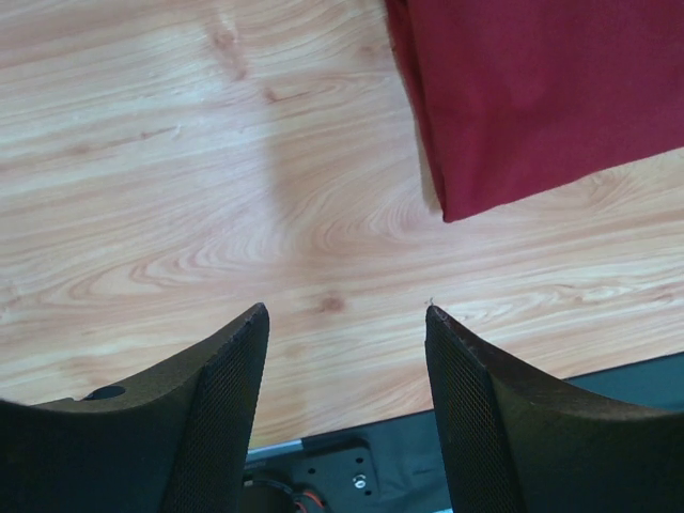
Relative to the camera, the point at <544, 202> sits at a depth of 28.0 centimeters.
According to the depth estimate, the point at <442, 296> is 30.1 centimeters from the camera.
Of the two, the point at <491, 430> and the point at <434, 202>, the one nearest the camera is the point at <491, 430>.
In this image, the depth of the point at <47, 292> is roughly 27.0 centimeters.
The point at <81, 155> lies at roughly 24.0 centimeters from the camera.
